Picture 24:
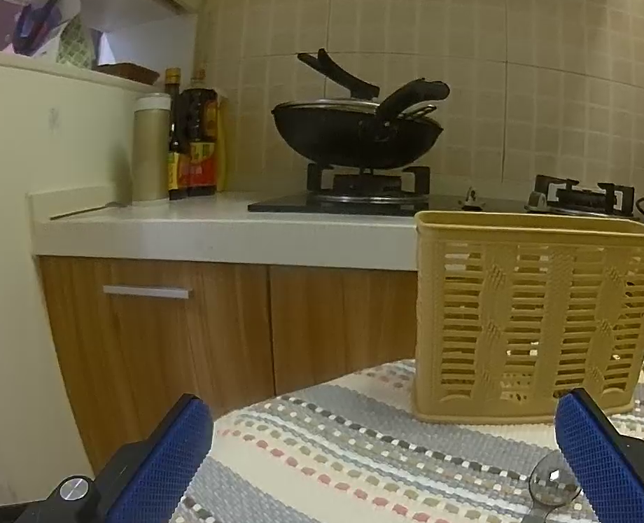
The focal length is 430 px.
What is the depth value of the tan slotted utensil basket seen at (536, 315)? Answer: 25.7 centimeters
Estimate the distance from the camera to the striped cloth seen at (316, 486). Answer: 23.5 centimeters
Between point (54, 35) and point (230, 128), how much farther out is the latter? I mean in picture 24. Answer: 40.2 centimeters
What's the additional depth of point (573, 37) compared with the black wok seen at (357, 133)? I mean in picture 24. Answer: 21.8 centimeters
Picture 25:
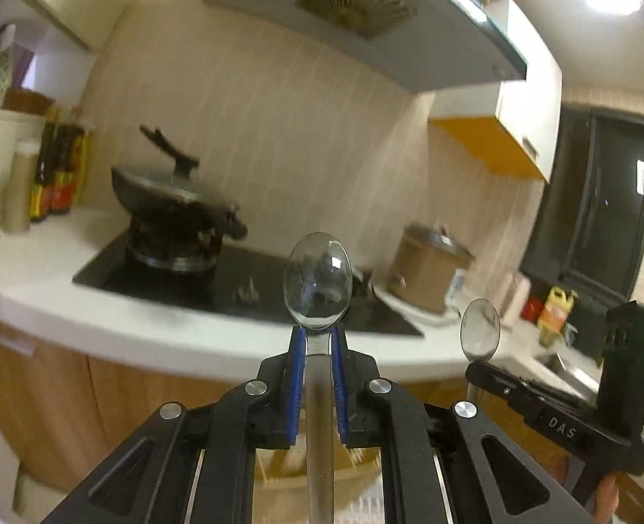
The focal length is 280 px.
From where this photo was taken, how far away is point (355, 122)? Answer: 89.1 centimeters
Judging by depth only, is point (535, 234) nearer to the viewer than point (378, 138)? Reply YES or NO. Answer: NO
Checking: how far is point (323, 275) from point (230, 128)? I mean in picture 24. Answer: 72.6 centimeters
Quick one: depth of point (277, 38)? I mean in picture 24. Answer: 101.2 centimeters
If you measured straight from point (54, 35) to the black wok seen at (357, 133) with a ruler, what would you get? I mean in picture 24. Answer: 68.5 centimeters
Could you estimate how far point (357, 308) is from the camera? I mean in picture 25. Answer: 65.3 centimeters
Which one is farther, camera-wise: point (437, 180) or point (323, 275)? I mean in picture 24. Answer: point (437, 180)
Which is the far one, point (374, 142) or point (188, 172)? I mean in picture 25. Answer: point (374, 142)
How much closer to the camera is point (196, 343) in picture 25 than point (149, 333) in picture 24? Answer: 24.5 centimeters
